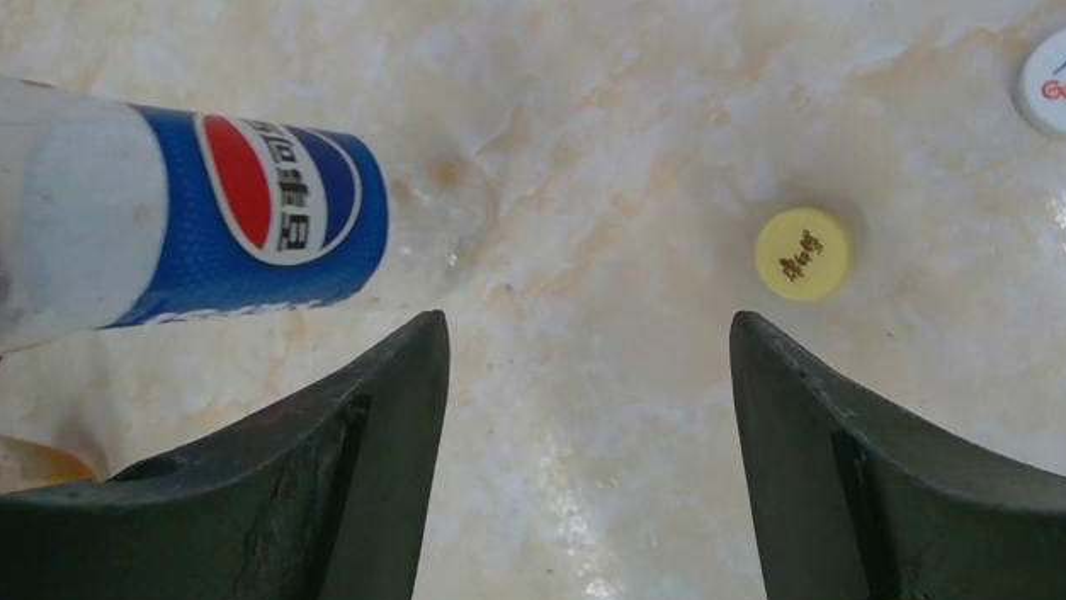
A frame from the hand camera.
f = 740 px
From the viewpoint of someone standing in front of the camera but facing toward the lens, on which side, left or right, does the bottle seen at x=96, y=215 sit relative to the yellow cap seen at x=801, y=249?
Answer: right
If the camera moved only as far as the yellow cap seen at x=801, y=249 is away, would it still fall short of the bottle seen at x=96, y=215?
Answer: no
Relative to the bottle seen at x=96, y=215, does the yellow cap seen at x=801, y=249 belong to the background or the foreground of the shot?
Answer: the background
Starting at the yellow cap seen at x=801, y=249 in the picture, which horizontal direction leads toward the bottle seen at x=96, y=215, right or left?
Answer: left
